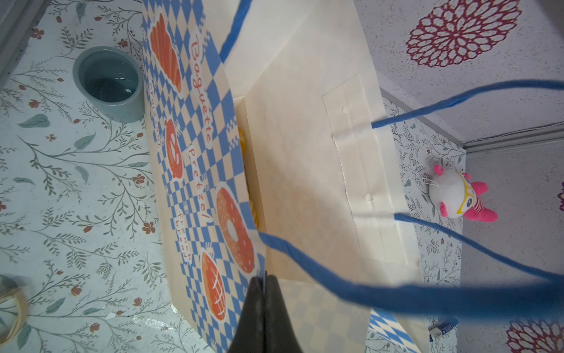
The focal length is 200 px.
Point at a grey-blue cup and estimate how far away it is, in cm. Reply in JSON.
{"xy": [106, 71], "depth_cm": 29.3}
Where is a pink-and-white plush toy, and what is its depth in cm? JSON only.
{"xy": [455, 195], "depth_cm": 52.3}
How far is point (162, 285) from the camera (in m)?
0.324
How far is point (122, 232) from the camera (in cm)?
31.2
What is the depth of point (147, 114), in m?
0.277
